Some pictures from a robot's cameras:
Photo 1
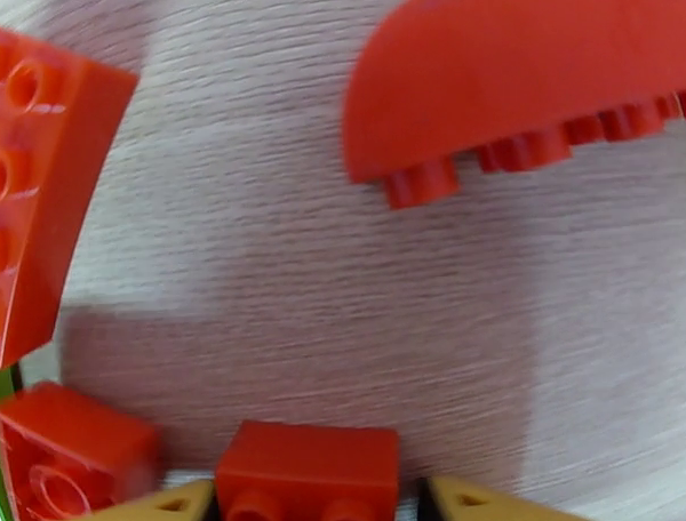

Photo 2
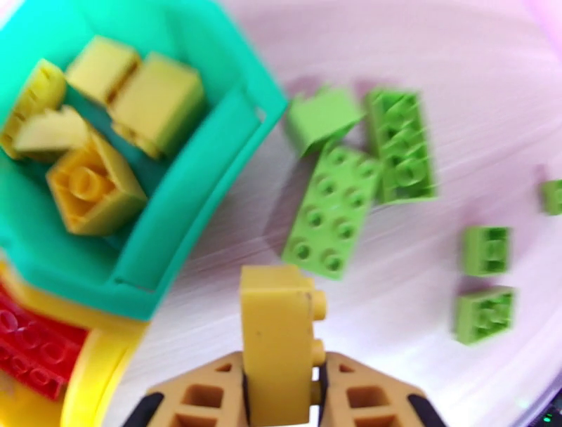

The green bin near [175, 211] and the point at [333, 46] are 142 mm apart.
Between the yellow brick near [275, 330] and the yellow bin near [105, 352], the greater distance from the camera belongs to the yellow bin.
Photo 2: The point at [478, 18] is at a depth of 186 mm.
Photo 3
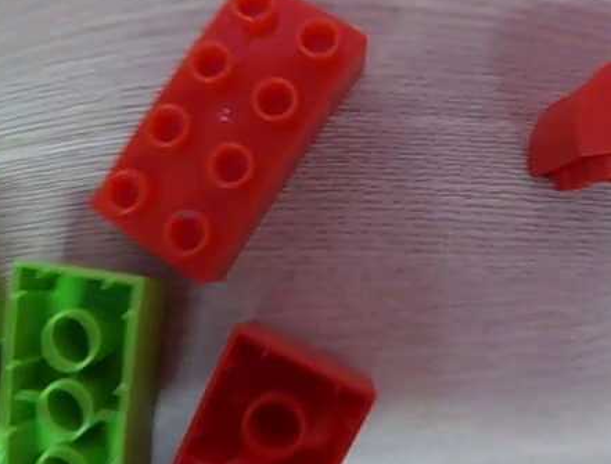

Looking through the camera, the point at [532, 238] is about 133 mm away.
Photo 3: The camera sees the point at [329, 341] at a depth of 134 mm.
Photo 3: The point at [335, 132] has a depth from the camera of 137 mm.
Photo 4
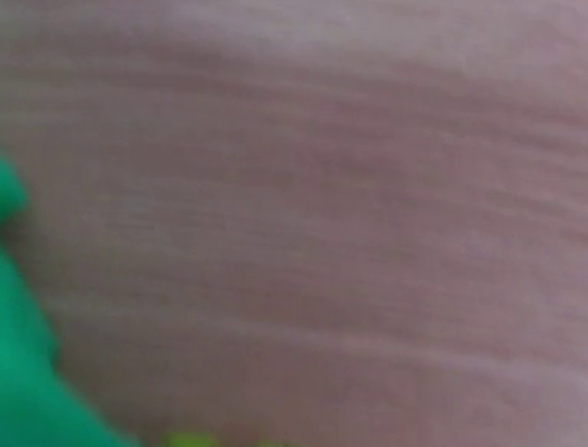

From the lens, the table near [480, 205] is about 122 mm away.
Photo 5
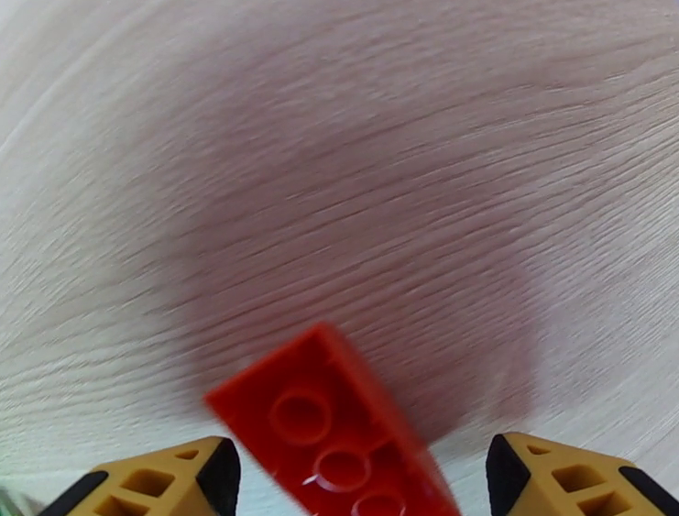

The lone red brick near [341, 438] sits 77 mm from the camera.
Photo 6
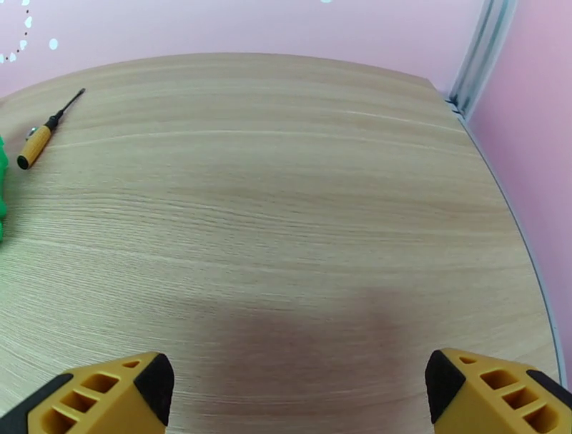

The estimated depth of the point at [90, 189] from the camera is 200 mm.
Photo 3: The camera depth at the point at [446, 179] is 135 mm.
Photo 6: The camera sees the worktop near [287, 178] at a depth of 226 mm.
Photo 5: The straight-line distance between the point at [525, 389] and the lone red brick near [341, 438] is 55 mm.
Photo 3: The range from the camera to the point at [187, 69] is 119 mm.
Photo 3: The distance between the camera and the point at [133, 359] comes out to 116 mm.
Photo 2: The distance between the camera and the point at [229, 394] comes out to 64 mm.
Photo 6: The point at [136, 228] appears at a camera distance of 185 mm.
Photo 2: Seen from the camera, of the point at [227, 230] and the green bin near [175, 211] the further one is the point at [227, 230].
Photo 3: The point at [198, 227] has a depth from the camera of 117 mm.
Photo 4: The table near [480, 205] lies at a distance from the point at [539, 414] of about 43 mm.
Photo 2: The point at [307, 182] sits 160 mm from the camera.
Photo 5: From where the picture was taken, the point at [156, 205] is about 95 mm away.
